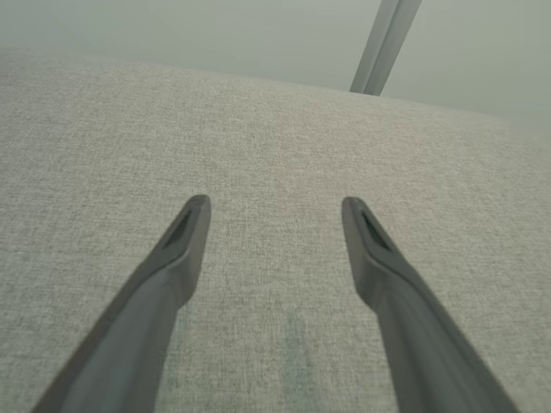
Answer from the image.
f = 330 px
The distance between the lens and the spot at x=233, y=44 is 58.6 centimetres.
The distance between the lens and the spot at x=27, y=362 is 11.2 centimetres.
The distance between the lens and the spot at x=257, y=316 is 14.1 centimetres.
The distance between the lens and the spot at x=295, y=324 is 14.2 centimetres.
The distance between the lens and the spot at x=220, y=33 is 57.0 centimetres.
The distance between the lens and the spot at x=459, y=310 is 16.3 centimetres.
